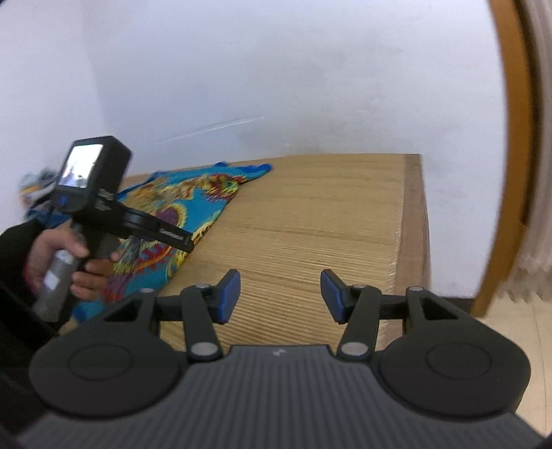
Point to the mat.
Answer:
(310, 221)

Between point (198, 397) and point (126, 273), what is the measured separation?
1.444 feet

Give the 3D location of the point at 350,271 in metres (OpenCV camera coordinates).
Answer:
(0.084, 0.043, 0.305)

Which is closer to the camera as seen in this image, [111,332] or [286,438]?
[286,438]

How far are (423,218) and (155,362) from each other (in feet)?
1.426

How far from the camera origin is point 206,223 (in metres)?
0.517

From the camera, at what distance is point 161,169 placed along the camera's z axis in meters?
1.166

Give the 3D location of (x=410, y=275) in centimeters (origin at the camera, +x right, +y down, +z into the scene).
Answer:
(15.5, 4.6, 27.7)

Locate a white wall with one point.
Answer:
(276, 86)

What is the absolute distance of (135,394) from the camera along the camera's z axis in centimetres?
4.1

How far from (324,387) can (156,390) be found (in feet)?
0.120

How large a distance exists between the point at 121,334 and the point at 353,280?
26.5 cm

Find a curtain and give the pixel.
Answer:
(538, 241)

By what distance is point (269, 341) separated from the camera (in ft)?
0.771

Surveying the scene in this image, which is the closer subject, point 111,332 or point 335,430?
point 335,430

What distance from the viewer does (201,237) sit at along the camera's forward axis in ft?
1.626

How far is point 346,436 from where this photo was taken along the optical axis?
36 millimetres

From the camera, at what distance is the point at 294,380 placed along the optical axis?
51 millimetres

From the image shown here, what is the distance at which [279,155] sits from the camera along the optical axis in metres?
0.853
